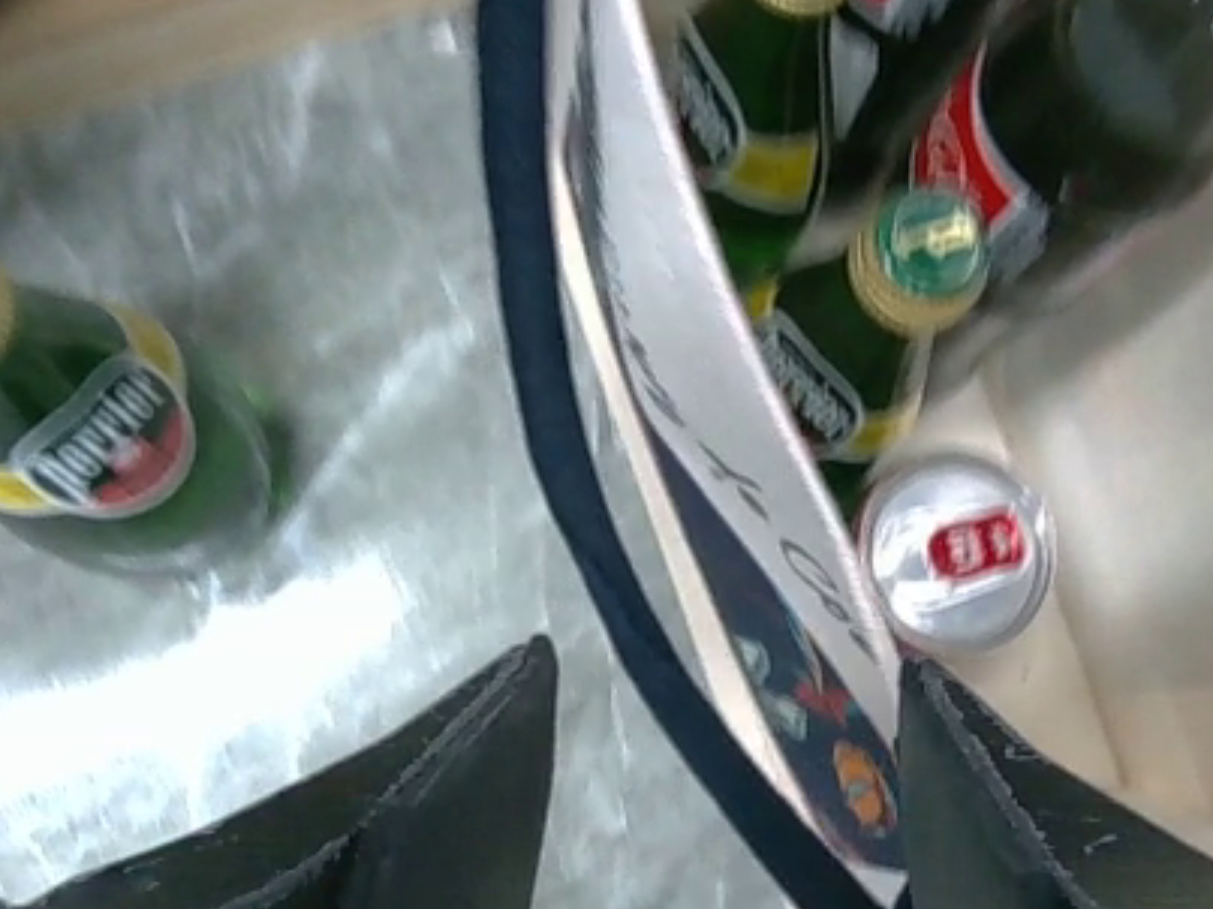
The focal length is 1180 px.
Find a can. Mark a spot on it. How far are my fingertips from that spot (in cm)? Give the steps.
Where the fingertips would meet: at (725, 680), depth ≈ 14.9 cm
Can: at (952, 534), depth ≈ 29.0 cm
Ahead = object depth − fingertip depth = 29.0 − 14.9 = 14.1 cm
Right of the fingertips ≈ 5.0 cm
Down from the fingertips ≈ -1.9 cm
Distance = √(ahead² + right² + down²) = √(14.1² + 5.0² + (-1.9)²) = 15.1 cm
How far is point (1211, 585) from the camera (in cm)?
35.7
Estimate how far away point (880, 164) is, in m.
0.403
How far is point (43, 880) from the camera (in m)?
0.356
